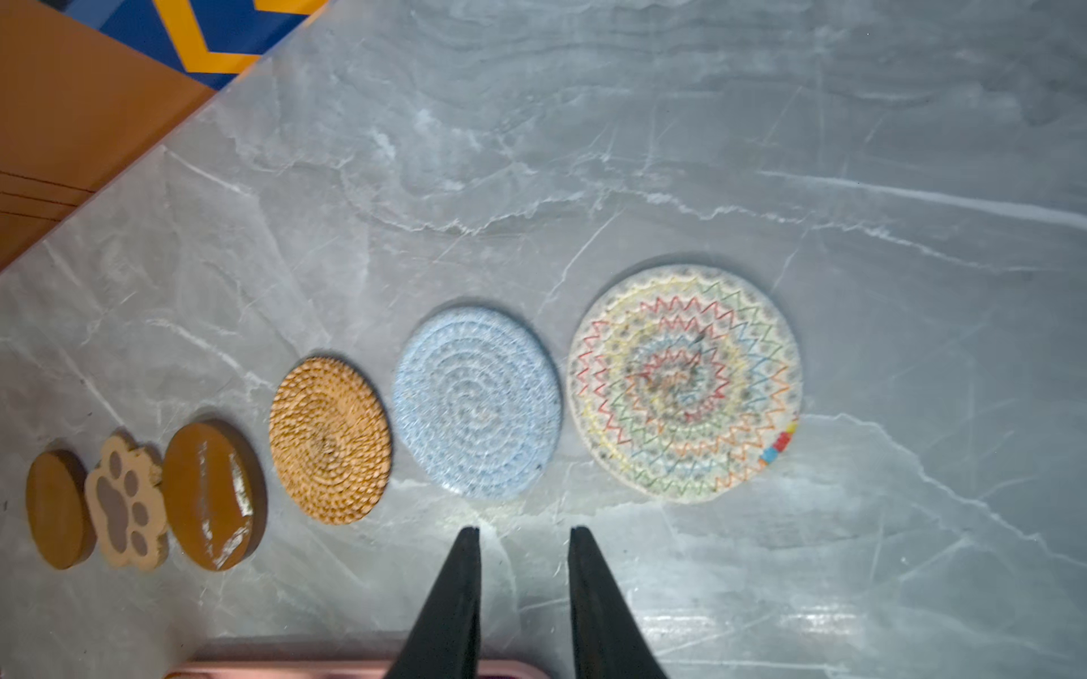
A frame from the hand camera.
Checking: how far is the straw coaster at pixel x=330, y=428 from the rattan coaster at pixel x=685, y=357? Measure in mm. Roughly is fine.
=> 229 millimetres
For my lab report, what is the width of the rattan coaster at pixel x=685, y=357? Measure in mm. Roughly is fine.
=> 107 millimetres
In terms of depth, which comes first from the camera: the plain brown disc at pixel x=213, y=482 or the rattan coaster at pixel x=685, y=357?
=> the rattan coaster
